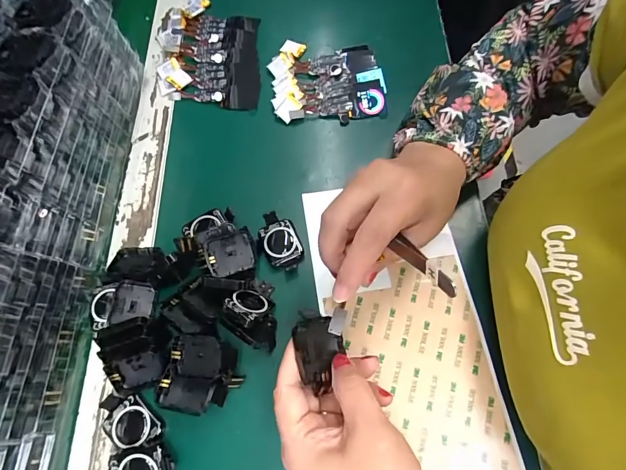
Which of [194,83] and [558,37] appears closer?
[558,37]

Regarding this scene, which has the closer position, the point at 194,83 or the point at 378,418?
the point at 378,418

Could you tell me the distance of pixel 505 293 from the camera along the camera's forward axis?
25.6 cm

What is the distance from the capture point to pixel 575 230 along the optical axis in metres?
0.222

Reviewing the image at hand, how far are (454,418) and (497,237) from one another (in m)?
0.138

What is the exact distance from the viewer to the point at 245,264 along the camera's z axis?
31.2cm

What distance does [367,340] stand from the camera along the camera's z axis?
29.1 centimetres

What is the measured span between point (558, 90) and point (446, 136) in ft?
0.357

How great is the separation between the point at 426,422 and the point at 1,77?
16.19 inches

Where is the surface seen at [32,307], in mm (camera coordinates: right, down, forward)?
(-206, 53, 267)

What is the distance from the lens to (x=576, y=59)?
26.9 centimetres

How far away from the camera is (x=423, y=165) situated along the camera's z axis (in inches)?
9.97

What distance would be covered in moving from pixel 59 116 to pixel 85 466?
270 millimetres

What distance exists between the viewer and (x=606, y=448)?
185mm

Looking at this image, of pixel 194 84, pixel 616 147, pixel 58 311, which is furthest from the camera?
pixel 194 84

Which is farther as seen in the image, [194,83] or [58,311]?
[194,83]

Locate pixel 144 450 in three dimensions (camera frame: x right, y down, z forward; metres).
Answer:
(-0.119, 0.152, 0.257)

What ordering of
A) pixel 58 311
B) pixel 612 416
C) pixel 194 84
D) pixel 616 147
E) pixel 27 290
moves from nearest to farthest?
pixel 612 416
pixel 616 147
pixel 27 290
pixel 58 311
pixel 194 84

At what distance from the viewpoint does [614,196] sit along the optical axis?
0.680ft

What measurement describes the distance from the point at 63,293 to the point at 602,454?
37.4 cm

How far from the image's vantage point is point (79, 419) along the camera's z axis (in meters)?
0.283

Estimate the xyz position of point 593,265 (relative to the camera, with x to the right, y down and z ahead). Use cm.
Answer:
(16.1, 1.7, 20.8)

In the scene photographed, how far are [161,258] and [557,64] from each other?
1.175 ft
